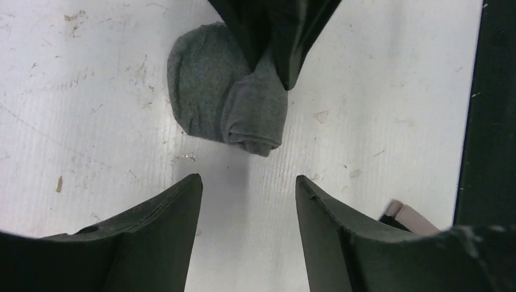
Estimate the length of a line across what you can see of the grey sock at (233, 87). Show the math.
True span ≈ 9.5 cm
Edge pixels: (167, 68), (286, 103)
Apparent span = √((286 - 167)² + (103 - 68)²) = 124 px
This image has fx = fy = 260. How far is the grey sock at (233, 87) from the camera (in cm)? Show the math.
Depth = focal length × true span / apparent span = 260 × 9.5 / 124 = 19.9 cm
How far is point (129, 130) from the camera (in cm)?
20.5
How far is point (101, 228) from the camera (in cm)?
7.5
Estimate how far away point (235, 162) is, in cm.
21.8
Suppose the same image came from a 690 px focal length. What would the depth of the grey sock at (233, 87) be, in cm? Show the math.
Depth = focal length × true span / apparent span = 690 × 9.5 / 124 = 52.9 cm
